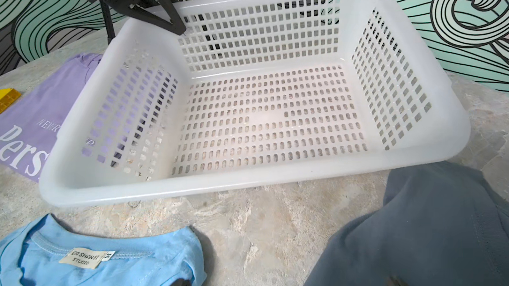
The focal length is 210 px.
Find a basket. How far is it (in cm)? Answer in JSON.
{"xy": [299, 86], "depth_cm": 34.9}
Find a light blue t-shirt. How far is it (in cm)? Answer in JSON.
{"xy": [148, 269], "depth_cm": 21.8}
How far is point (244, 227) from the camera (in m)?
0.23
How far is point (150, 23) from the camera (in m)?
0.29
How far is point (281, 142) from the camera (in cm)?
30.0
